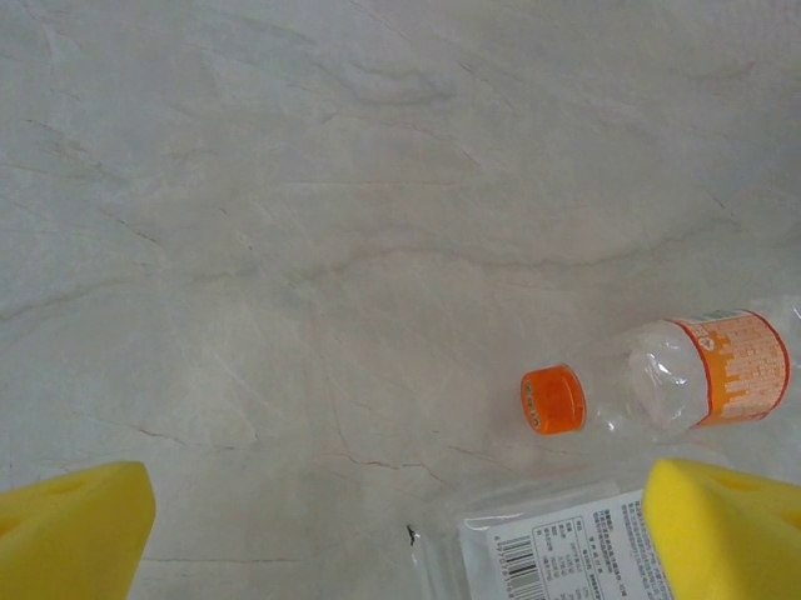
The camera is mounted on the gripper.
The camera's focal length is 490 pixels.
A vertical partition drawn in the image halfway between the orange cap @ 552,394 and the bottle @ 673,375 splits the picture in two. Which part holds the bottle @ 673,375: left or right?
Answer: right
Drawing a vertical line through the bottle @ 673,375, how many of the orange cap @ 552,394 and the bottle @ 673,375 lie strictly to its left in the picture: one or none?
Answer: one
